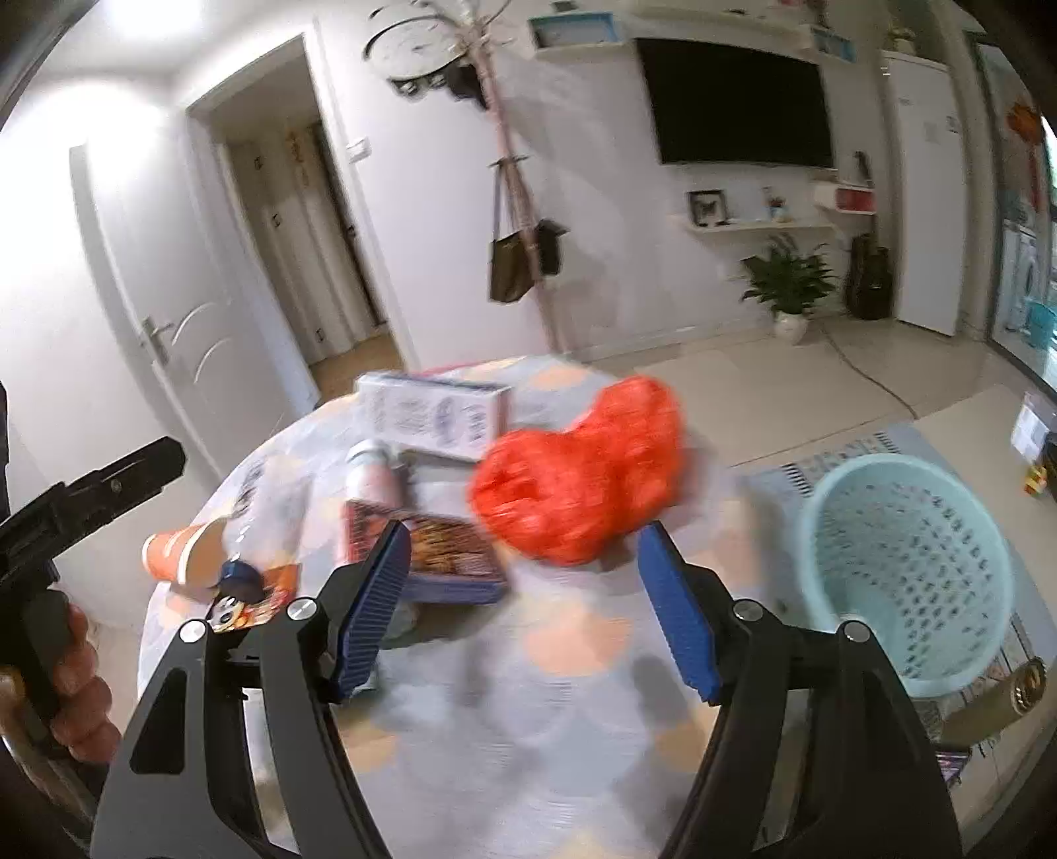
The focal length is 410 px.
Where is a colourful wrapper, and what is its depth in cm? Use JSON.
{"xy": [255, 598], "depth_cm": 24.5}
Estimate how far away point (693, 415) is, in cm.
146.0
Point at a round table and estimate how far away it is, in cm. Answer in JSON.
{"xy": [529, 727], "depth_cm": 16.0}
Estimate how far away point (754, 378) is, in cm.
154.8
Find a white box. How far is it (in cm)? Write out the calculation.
Location: (433, 410)
Opposite edges: (427, 452), (434, 379)
Apparent span = √((434 - 427)² + (452 - 379)²) = 73 px
Real span ≈ 5.8 cm
Distance = focal length · real span / apparent span = 410 · 5.8 / 73 = 32.6 cm
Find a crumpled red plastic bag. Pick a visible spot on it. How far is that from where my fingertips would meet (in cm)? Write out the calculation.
Where the fingertips would meet: at (531, 541), depth ≈ 12.9 cm
Crumpled red plastic bag: at (582, 473), depth ≈ 22.2 cm
Forward = object depth - fingertip depth = 22.2 - 12.9 = 9.3 cm
Right of the fingertips ≈ 2.8 cm
Down from the fingertips ≈ -1.2 cm
Distance = √(forward² + right² + down²) = √(9.3² + 2.8² + (-1.2)²) = 9.8 cm
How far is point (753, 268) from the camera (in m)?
1.607
